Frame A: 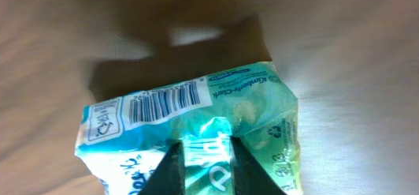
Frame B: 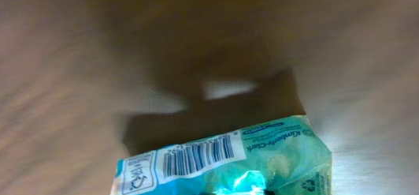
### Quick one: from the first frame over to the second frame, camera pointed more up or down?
up

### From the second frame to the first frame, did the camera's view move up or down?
down

